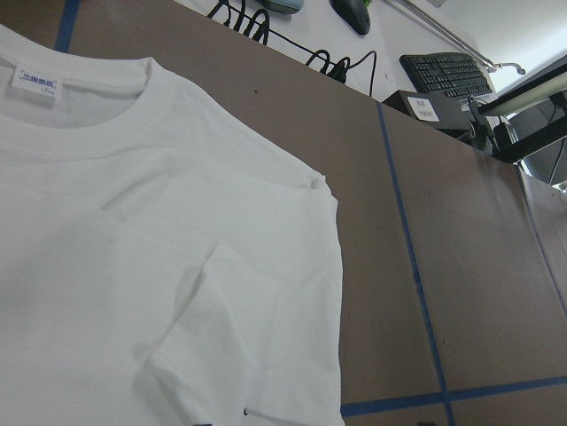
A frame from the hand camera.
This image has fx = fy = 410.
The distance from the camera to pixel (532, 212) is 79.4cm.
Measured from the camera, pixel (306, 281) is 36.9cm away.
The depth at pixel (213, 251) is 33.1cm.
The distance separating pixel (97, 315) and pixel (350, 129) is roughly 38.0cm.
As the crow flies, pixel (306, 281) to pixel (213, 251) is 9.1cm.
The depth at pixel (268, 106) is 45.1cm.
